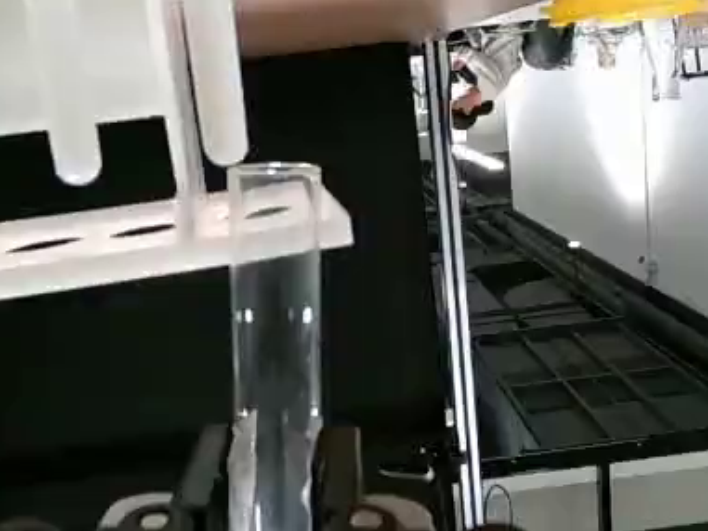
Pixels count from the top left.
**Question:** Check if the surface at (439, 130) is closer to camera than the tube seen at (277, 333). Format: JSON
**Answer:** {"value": false}

